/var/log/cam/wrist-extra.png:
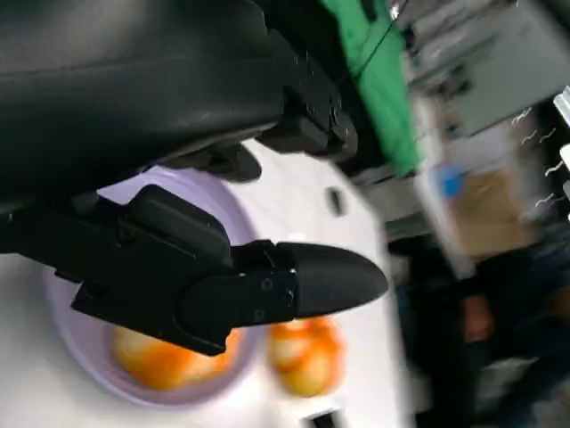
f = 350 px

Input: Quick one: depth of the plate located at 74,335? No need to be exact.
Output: About 19 cm.
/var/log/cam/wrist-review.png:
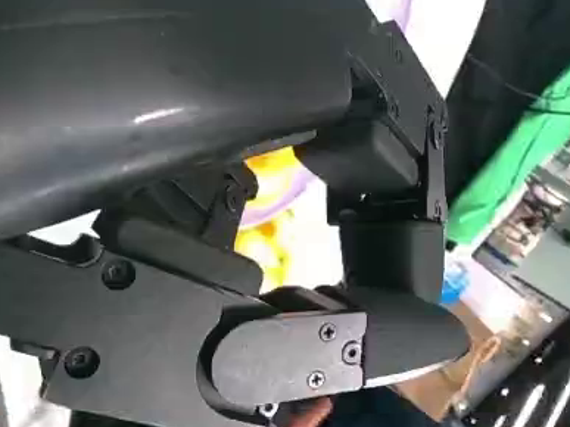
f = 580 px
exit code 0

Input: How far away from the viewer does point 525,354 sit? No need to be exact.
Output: About 530 cm.
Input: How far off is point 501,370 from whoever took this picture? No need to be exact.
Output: About 532 cm.
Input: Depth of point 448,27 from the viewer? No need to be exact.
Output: About 57 cm.
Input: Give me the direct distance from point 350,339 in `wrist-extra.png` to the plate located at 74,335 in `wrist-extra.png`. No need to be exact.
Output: About 36 cm.
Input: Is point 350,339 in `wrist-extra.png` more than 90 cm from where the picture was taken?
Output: No.
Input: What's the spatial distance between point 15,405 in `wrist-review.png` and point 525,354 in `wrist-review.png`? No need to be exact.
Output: About 564 cm.
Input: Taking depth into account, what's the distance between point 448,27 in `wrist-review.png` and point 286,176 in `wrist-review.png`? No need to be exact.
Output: About 27 cm.
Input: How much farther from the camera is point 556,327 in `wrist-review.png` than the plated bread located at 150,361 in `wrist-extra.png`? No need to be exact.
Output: 497 cm.
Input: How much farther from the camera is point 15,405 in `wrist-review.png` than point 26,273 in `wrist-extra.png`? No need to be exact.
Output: 18 cm.
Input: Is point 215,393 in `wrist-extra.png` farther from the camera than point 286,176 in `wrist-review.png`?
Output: No.
